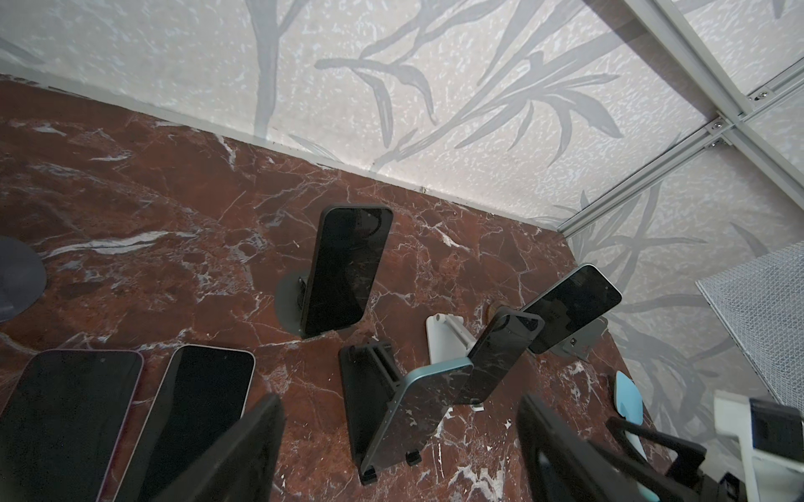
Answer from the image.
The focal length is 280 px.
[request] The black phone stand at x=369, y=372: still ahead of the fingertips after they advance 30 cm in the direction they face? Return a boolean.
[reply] False
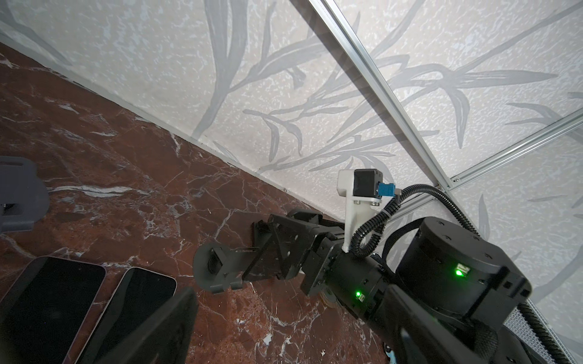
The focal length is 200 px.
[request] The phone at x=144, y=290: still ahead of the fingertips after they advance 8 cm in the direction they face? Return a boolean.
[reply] True
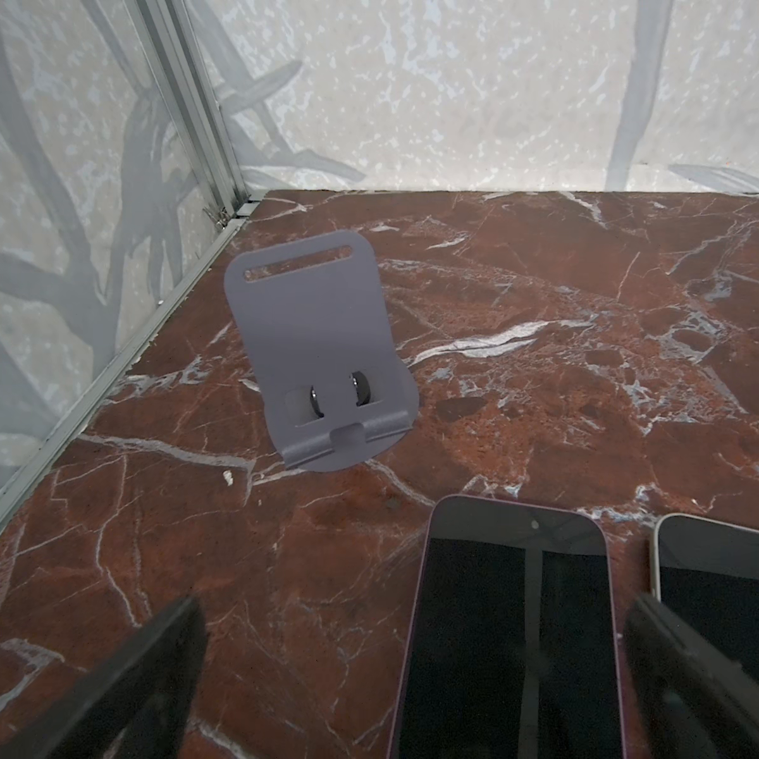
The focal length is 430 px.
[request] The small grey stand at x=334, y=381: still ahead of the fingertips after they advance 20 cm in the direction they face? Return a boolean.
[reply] False
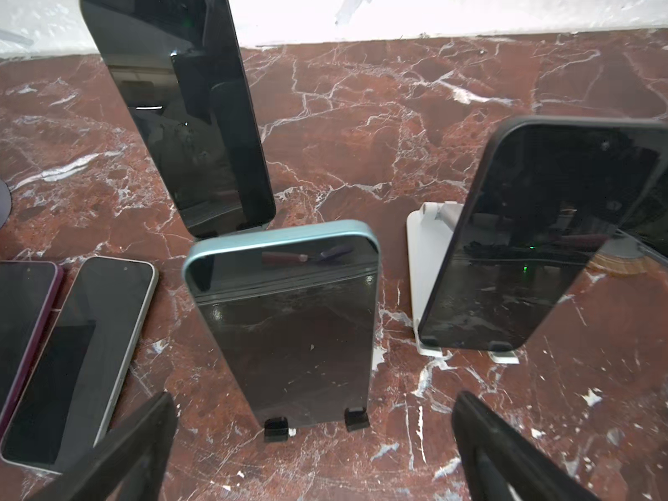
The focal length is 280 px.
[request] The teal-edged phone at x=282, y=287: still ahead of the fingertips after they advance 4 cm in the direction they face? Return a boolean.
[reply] False
